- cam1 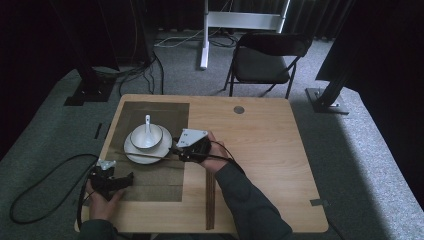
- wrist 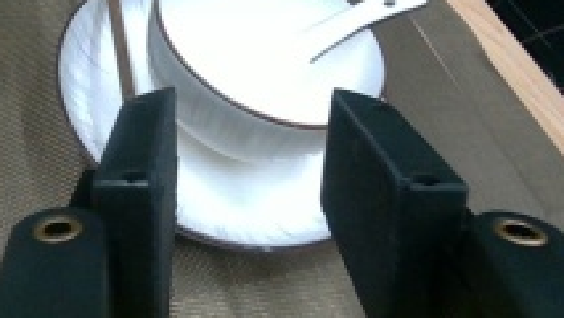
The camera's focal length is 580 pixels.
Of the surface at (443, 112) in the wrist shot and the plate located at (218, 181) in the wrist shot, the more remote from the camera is the surface at (443, 112) in the wrist shot.
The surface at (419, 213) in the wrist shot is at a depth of 7.7 cm.
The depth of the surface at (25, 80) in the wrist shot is 28.1 cm.
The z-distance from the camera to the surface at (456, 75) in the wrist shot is 43.1 cm.
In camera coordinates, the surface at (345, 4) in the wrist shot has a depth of 29.9 cm.
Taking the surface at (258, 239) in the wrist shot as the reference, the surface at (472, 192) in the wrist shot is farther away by 10.9 cm.
